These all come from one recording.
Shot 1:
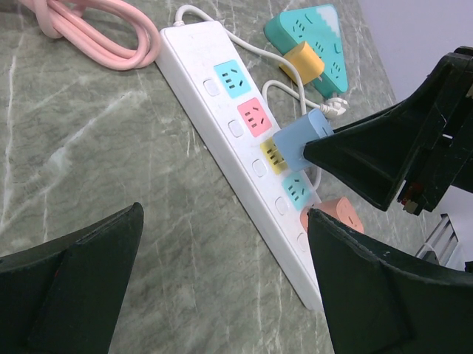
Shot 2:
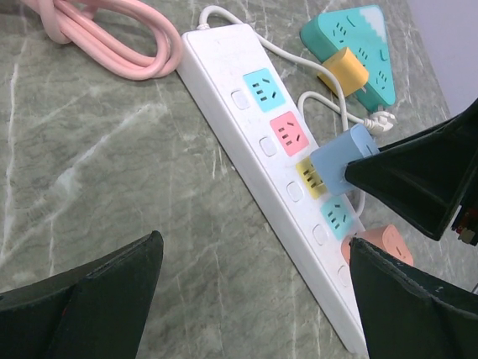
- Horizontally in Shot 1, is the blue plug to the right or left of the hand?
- right
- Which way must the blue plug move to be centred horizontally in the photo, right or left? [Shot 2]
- left
